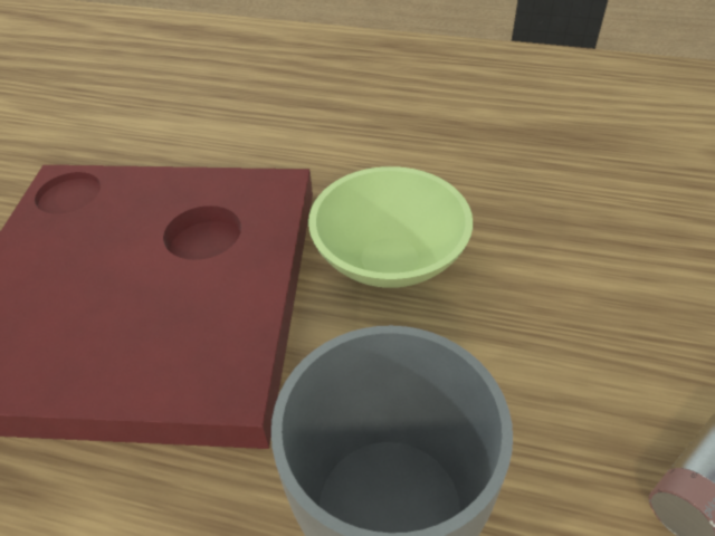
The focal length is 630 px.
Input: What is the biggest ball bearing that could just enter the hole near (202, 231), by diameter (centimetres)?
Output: 5.3
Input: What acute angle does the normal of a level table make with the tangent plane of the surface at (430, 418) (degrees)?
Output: 8
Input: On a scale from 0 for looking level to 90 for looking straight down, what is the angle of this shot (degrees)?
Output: 47
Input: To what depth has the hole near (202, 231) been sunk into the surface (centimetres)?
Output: 1.5
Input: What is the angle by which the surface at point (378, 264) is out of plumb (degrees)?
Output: 90
